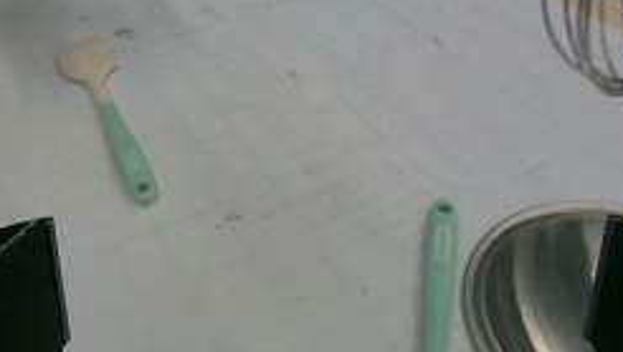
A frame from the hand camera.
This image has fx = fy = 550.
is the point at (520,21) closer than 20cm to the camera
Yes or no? no
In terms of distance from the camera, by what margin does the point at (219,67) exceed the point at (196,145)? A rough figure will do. 7cm
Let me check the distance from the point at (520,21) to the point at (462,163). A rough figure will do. 19cm
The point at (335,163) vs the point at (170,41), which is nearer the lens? the point at (335,163)
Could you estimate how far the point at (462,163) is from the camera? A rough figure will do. 34cm
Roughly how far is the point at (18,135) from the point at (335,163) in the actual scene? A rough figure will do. 21cm
